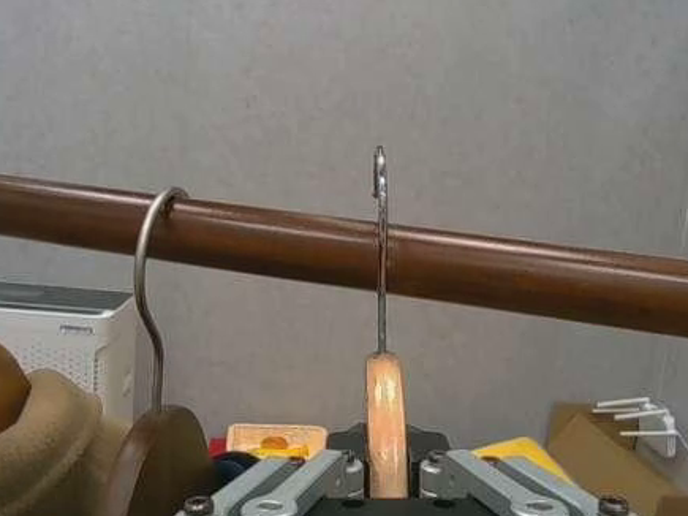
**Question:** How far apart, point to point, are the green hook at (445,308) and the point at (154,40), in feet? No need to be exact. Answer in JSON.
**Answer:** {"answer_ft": null}

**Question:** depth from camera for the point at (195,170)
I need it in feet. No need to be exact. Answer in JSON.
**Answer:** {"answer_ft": 6}

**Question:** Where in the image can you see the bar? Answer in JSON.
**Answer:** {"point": [519, 269]}

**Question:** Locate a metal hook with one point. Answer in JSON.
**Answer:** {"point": [380, 242]}

